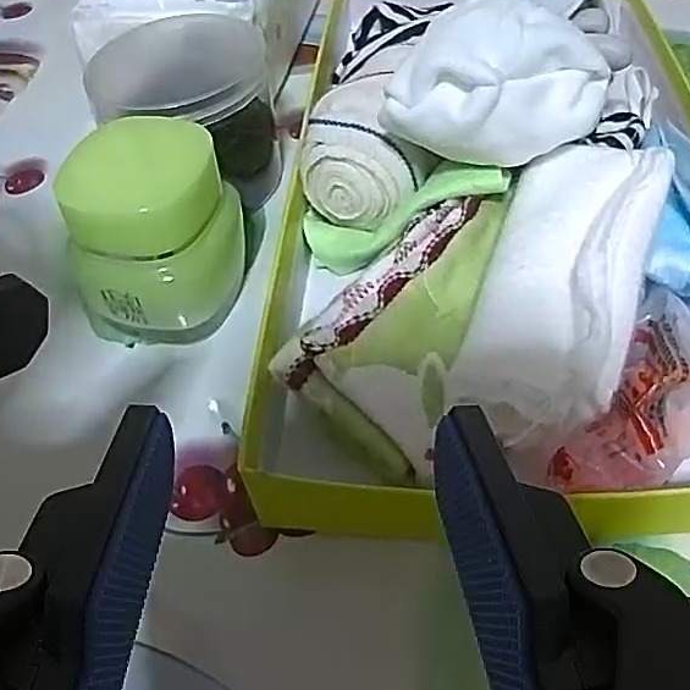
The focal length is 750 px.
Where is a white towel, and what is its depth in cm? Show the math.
Pixel: (359, 176)
Edge pixels: (322, 97), (390, 212)
Size in pixels = √((390 - 322)² + (212 - 97)²) = 134 px
Real size ≈ 4.4 cm
Distance from the camera = focal length × real size / size in pixels = 750 × 4.4 / 134 = 24.6 cm
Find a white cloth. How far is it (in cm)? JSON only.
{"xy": [548, 336], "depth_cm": 17.5}
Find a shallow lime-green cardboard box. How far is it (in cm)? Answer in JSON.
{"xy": [352, 501], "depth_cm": 17.5}
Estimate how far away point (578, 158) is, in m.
0.214
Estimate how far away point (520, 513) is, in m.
0.088
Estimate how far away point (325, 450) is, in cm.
19.7
